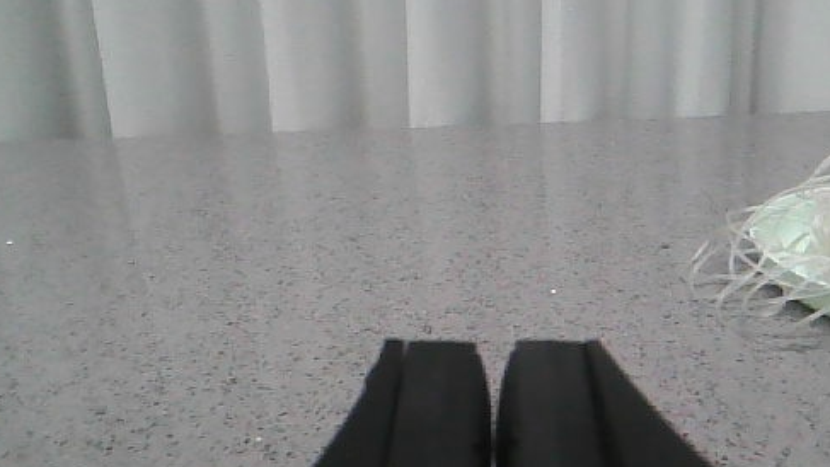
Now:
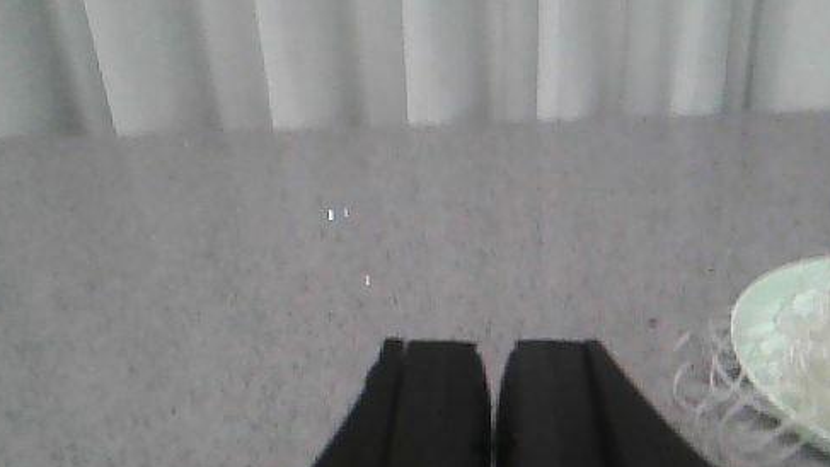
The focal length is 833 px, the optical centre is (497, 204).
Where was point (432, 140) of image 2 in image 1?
[433, 136]
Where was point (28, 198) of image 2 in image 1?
[16, 179]
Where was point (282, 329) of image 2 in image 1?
[268, 258]
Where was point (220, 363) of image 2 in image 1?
[200, 282]
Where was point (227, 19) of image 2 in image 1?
[231, 20]
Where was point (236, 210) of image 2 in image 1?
[228, 182]
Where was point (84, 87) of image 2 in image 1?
[85, 93]
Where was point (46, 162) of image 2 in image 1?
[40, 157]
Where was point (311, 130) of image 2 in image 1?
[310, 133]
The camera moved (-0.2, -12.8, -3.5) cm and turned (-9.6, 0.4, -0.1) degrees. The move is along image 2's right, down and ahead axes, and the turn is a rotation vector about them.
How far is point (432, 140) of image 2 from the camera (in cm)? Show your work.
In image 1: (433, 136)
Lens distortion: small
Without the rotation = (433, 136) rotated by (9.6, -0.4, 0.1) degrees = (425, -8)
Parallax in y = -8 − 140 = -148 px
Pixels from centre = -8 − 204 = -212 px
Depth = (focal length × move down − pixels from centre × move ahead) ÷ parallax = (833 × (-12.8) − (-212) × (-3.5)) ÷ (-148) = (-10662.4 − 742) ÷ (-148) = -11404.4 ÷ (-148) = 77.1 cm
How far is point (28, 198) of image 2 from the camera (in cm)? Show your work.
In image 1: (16, 179)
Lens distortion: small
Without the rotation = (16, 179) rotated by (9.6, -0.4, 0.1) degrees = (-1, 36)
Parallax in y = 36 − 198 = -162 px
Pixels from centre = 36 − 204 = -168 px
Depth = (focal length × move down − pixels from centre × move ahead) ÷ parallax = (833 × (-12.8) − (-168) × (-3.5)) ÷ (-162) = (-10662.4 − 588) ÷ (-162) = -11250.4 ÷ (-162) = 69.4 cm
